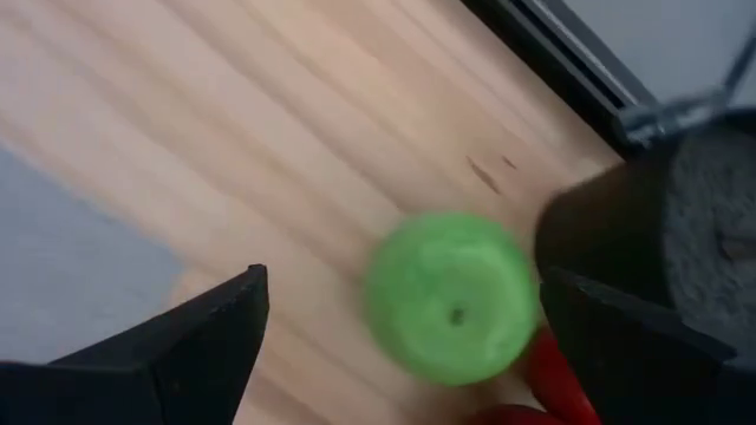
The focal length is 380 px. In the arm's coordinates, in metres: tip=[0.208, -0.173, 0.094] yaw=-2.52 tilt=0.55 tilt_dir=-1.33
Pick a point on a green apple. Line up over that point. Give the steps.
Green apple: at (449, 294)
Spot straight below the gripper: (372, 277)
Error right in the picture ≈ 0.026 m
Error up in the picture ≈ -0.006 m
Picture right, in the arm's axes = (cos(yaw), sin(yaw)) = (cos(-2.52), sin(-2.52)) = (-0.813, -0.582)
Picture up, in the arm's axes = (-sin(yaw), cos(yaw)) = (0.582, -0.813)
Move = error right · picture right + error up · picture up = 0.026 · (-0.813, -0.582) + (-0.006) · (0.582, -0.813) = (-0.025, -0.010) m
Goal = tip + move = (0.208, -0.173) + (-0.025, -0.010) = (0.183, -0.183) m
Length of the move = √((-0.025)² + (-0.010)²) = 0.027 m
Lined up before moving (within 0.02 m)? 0.027 ≥ 0.02, so no
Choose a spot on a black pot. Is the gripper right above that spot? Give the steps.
Black pot: at (662, 213)
Spot straight below the gripper: (372, 277)
Error right in the picture ≈ 0.109 m
Error up in the picture ≈ 0.027 m
Picture right, in the arm's axes = (cos(yaw), sin(yaw)) = (cos(-2.52), sin(-2.52)) = (-0.813, -0.582)
Picture up, in the arm's axes = (-sin(yaw), cos(yaw)) = (0.582, -0.813)
Move = error right · picture right + error up · picture up = 0.109 · (-0.813, -0.582) + 0.027 · (0.582, -0.813) = (-0.073, -0.085) m
Goal = tip + move = (0.208, -0.173) + (-0.073, -0.085) = (0.135, -0.258) m
Length of the move = √((-0.073)² + (-0.085)²) = 0.112 m
Lined up (within 0.02 m)? 0.112 ≥ 0.02, so no
